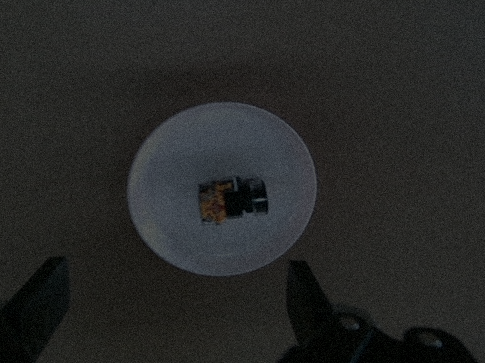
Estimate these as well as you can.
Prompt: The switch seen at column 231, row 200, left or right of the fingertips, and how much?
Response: 0.037 metres to the right

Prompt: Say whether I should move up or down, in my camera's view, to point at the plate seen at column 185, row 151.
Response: up

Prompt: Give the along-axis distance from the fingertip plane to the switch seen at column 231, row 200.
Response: approx. 0.189 metres

